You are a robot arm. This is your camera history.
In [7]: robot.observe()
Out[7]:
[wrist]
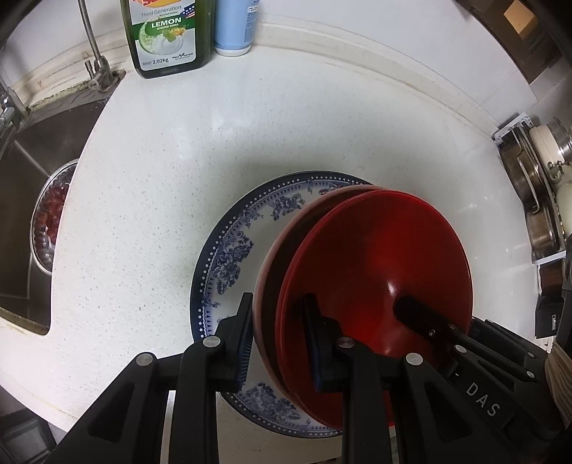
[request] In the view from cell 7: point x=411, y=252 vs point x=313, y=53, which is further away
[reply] point x=313, y=53
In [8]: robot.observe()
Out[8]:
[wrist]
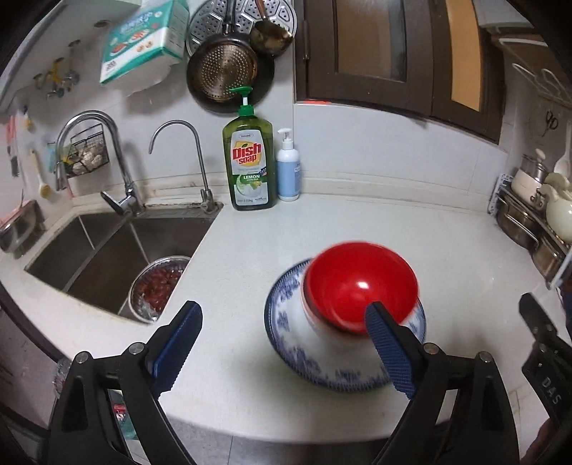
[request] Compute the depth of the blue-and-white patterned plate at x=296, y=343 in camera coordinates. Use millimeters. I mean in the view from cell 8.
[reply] 234 mm
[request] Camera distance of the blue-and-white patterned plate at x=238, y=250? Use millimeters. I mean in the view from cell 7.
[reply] 154 mm
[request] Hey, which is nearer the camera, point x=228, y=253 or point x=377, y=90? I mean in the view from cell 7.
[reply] point x=228, y=253
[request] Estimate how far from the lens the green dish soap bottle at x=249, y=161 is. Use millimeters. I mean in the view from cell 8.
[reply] 443 mm
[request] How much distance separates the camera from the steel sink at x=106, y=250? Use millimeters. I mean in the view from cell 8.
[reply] 476 mm
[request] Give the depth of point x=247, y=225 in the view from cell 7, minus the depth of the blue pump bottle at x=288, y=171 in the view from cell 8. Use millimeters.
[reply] -344 mm
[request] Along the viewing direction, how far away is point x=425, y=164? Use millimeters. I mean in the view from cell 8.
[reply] 505 mm
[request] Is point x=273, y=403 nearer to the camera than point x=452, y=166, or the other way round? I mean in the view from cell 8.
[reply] point x=273, y=403
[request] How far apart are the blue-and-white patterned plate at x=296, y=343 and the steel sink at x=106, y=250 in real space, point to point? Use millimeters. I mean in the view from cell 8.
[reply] 577 mm
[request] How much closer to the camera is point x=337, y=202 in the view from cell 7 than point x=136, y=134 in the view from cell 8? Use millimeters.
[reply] 406 mm
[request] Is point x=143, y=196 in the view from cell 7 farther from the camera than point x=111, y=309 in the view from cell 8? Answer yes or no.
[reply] no
